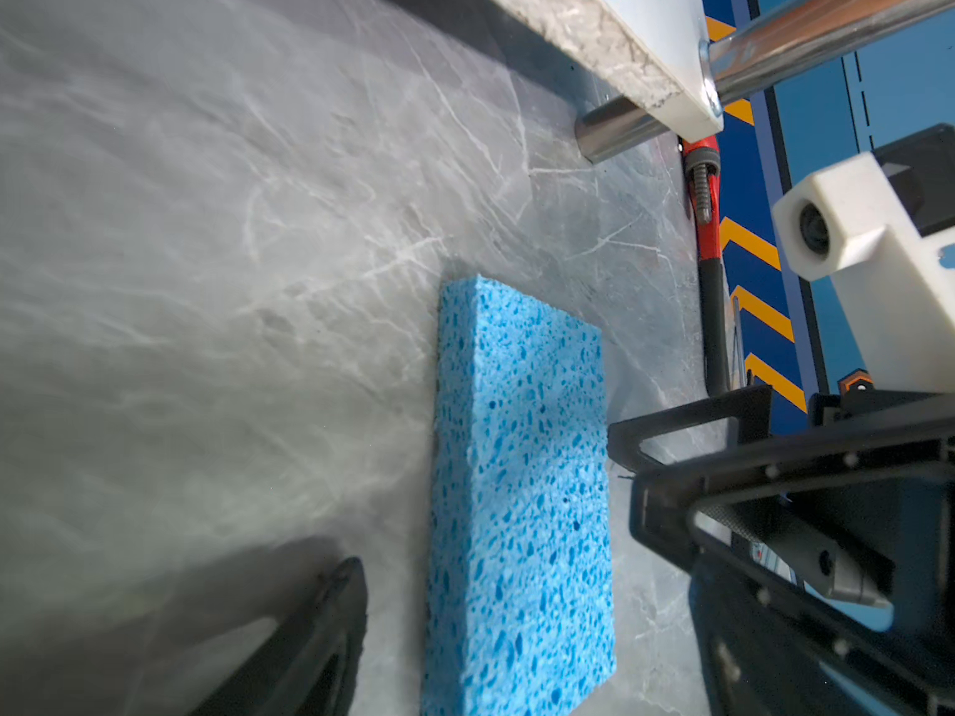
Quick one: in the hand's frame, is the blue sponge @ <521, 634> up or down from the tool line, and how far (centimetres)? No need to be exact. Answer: Move 3cm down.
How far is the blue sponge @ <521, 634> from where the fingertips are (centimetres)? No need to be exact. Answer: 3cm from the fingertips.
